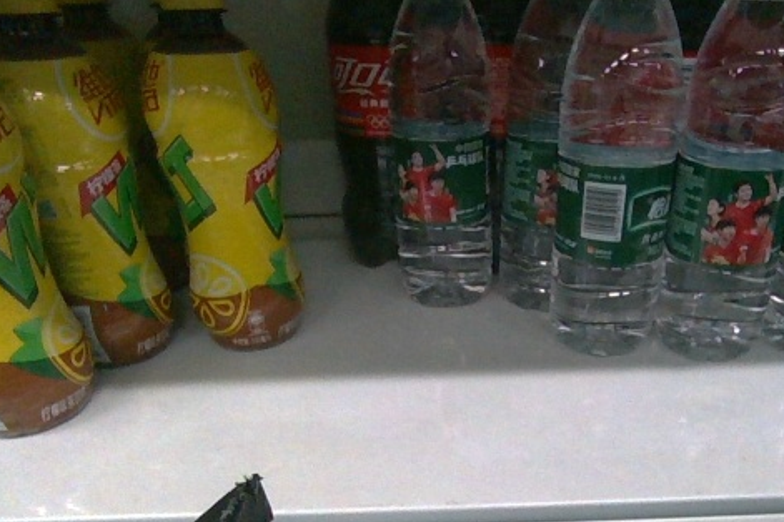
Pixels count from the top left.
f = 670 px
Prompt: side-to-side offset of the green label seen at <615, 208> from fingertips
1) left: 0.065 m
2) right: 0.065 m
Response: 2

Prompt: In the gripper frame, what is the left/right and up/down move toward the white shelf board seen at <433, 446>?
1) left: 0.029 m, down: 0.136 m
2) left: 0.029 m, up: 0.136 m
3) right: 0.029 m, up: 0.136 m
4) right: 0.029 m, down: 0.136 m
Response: 1

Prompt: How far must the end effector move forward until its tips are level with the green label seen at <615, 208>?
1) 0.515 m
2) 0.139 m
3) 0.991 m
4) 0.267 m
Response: 4

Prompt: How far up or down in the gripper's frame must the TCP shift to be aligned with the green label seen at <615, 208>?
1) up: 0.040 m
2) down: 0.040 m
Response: 2

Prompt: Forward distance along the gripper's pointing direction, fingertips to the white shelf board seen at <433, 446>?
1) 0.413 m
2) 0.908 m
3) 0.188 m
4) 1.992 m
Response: 3

